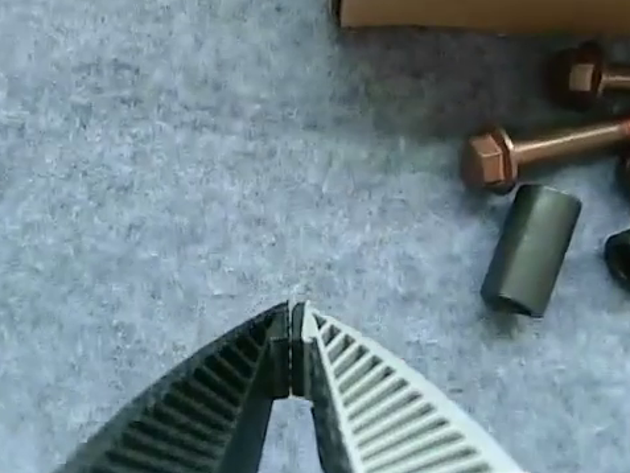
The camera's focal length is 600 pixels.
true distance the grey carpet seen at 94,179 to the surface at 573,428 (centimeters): 14
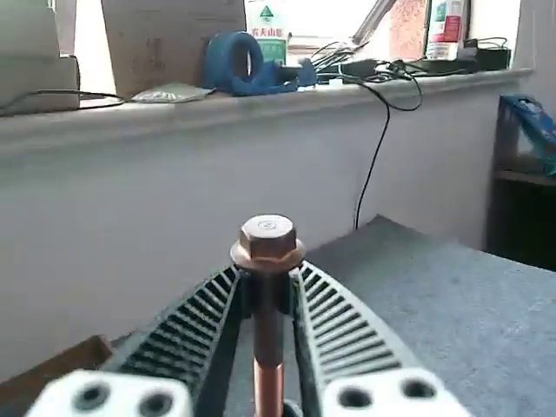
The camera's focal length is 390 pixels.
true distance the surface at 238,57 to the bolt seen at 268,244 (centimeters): 42
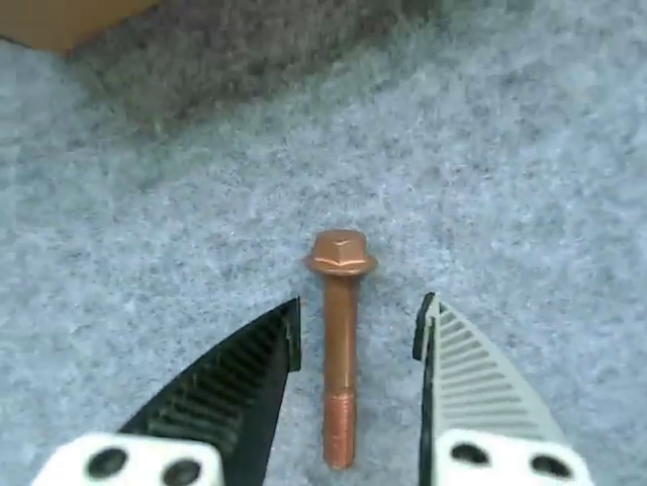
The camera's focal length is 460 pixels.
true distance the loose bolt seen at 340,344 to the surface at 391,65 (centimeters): 8
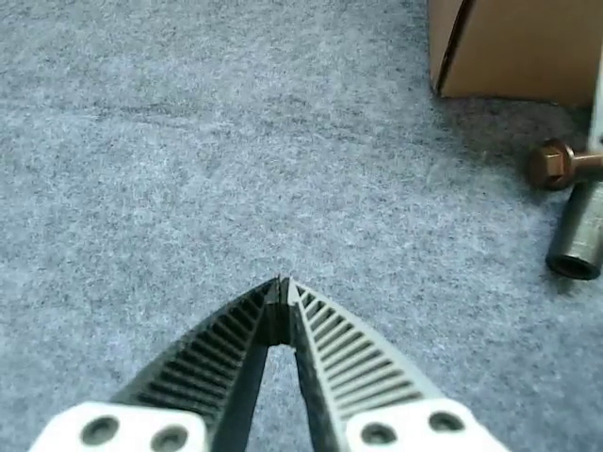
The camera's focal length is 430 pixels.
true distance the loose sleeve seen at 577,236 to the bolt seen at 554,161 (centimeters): 3
